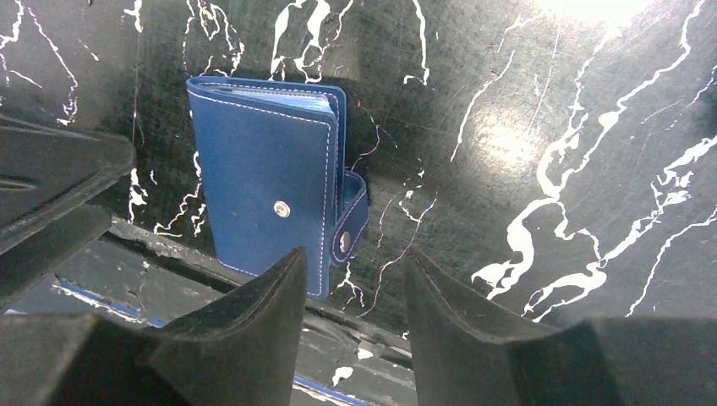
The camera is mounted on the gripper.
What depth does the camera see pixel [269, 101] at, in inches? Around 6.1 in.
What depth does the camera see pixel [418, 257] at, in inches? Around 5.0 in.
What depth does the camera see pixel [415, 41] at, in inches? Around 6.0 in.
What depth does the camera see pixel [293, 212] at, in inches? Around 6.9 in.
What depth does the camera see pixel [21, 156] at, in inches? Around 4.8 in.
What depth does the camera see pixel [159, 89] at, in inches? Around 7.2 in.
